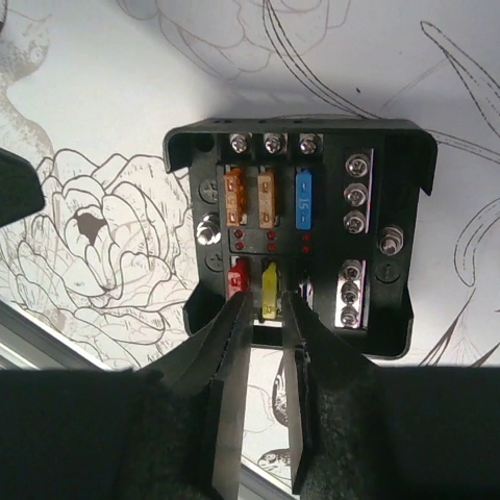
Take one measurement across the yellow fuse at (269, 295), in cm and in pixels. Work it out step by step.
Actual span ~ 2.2 cm
Edge pixels: (269, 263), (269, 319)
Apparent span = 319 - 263 = 56 px
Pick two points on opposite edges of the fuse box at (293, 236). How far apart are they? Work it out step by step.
Actual span ~ 8.2 cm
Edge pixels: (195, 236), (413, 238)
Apparent span = sqrt((413 - 195)**2 + (238 - 236)**2) = 218 px
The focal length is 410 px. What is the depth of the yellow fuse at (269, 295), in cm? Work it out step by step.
Depth = focal length * actual span / apparent span = 410 * 2.2 / 56 = 16.1 cm
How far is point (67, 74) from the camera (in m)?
0.17
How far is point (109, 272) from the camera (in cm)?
20.3
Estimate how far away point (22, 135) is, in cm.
18.1
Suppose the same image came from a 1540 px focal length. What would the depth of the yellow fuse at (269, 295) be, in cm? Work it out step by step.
Depth = focal length * actual span / apparent span = 1540 * 2.2 / 56 = 60.5 cm
